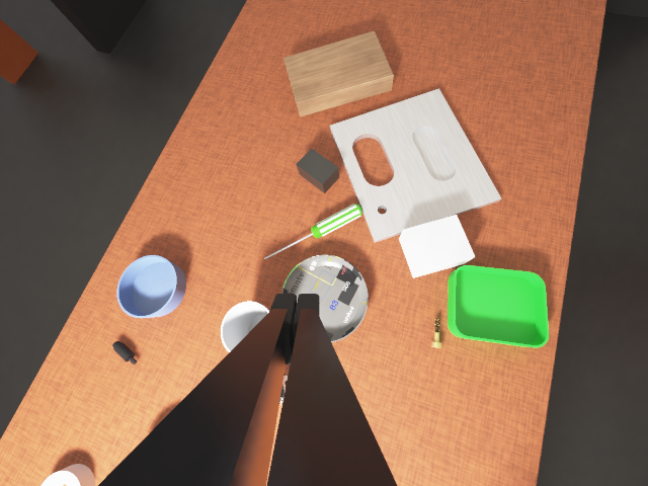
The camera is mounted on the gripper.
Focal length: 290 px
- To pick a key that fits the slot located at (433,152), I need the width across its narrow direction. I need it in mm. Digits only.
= 37
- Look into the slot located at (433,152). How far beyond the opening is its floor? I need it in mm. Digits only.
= 7
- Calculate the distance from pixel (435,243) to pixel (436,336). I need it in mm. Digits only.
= 110
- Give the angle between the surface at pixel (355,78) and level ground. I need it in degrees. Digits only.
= 0
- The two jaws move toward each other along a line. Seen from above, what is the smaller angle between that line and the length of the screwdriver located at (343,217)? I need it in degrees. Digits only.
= 28
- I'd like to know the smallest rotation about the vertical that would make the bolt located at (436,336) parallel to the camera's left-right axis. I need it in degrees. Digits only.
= 82
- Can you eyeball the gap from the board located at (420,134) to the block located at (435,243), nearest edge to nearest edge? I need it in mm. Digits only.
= 5
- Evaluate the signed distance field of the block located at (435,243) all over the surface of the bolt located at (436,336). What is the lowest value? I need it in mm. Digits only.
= 54
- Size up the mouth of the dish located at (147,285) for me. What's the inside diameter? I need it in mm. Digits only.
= 78
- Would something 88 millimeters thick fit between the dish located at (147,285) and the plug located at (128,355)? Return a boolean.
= false
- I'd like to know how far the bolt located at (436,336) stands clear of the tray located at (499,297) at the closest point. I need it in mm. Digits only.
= 10
